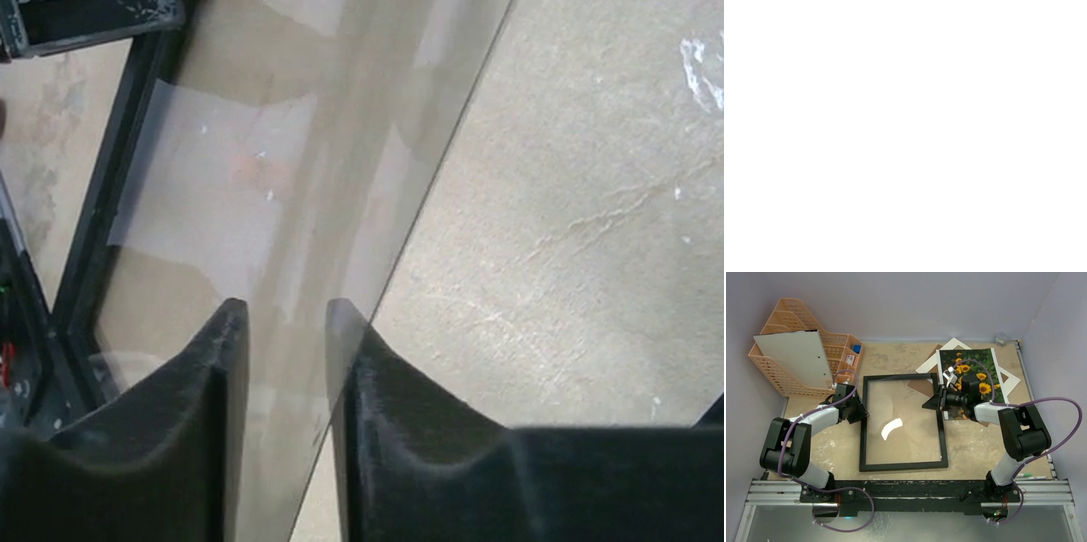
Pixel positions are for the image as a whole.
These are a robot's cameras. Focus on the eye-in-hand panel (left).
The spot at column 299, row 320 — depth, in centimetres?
27.5 cm

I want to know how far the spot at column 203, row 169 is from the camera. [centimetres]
33.5 cm

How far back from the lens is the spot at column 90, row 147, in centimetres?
44.9 cm

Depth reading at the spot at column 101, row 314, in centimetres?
42.2 cm

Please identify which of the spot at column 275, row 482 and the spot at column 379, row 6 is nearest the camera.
The spot at column 379, row 6

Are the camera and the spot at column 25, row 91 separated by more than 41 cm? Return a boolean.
True

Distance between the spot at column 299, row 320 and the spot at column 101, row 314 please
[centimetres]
20.5 cm

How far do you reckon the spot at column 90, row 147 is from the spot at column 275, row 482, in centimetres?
28.6 cm

